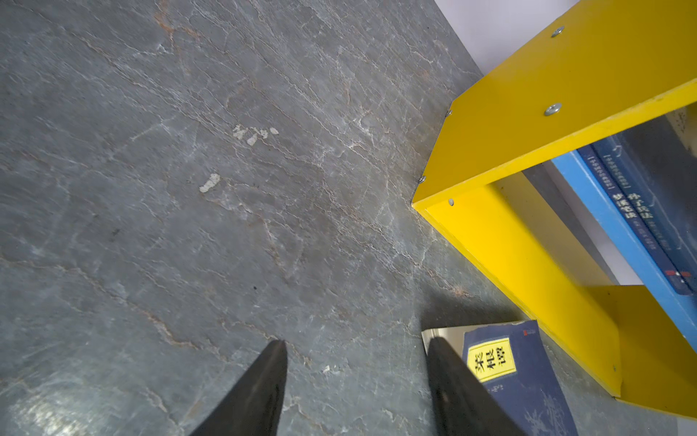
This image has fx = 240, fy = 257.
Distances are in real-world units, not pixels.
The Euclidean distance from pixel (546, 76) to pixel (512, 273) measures 22.4 cm.
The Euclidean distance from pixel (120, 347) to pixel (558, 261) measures 53.9 cm.
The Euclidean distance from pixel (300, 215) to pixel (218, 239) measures 6.5 cm.
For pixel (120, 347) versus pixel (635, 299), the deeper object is pixel (635, 299).
